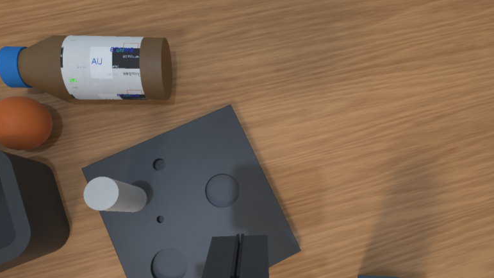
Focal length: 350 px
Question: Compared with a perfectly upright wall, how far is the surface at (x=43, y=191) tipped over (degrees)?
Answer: Roughly 0°

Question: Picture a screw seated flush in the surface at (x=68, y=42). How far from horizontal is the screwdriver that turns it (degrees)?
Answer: Roughly 65°

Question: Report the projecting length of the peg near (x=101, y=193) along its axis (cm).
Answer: Roughly 6.7 cm

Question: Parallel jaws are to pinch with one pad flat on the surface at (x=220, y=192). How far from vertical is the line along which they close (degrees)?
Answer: Roughly 0°

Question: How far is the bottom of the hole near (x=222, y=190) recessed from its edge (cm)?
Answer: Roughly 0.6 cm

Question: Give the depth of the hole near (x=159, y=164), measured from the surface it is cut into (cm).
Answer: Roughly 0.7 cm

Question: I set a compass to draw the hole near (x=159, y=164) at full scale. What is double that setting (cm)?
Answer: Roughly 1.0 cm

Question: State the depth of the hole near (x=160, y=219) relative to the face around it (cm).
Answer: Roughly 0.7 cm

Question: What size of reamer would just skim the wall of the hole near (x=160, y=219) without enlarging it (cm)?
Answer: Roughly 0.6 cm

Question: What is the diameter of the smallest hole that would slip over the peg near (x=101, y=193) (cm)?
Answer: Roughly 1.9 cm

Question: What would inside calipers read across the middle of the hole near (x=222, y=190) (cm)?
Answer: Roughly 2.7 cm

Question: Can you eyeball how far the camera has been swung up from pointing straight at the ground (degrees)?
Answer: Roughly 13°

